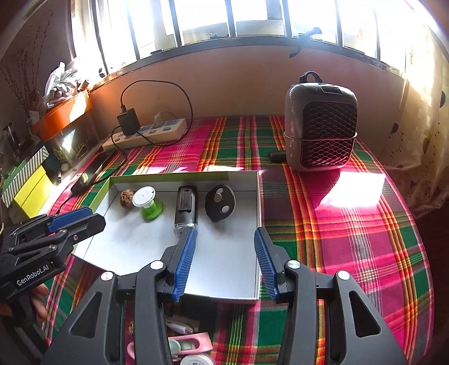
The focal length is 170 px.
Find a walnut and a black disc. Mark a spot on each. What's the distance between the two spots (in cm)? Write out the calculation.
Walnut: pixel (126, 195), depth ≈ 22.3 cm
Black disc: pixel (220, 199), depth ≈ 19.3 cm
Gap across the image ≈ 13.7 cm
Depth gap = 22.3 - 19.3 = 3.0 cm
Distance = √(gap across the image² + depth gap²) = √(13.7² + 3.0²) = 14.0 cm
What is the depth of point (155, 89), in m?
0.412
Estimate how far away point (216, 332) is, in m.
0.115
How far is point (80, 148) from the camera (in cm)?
43.1
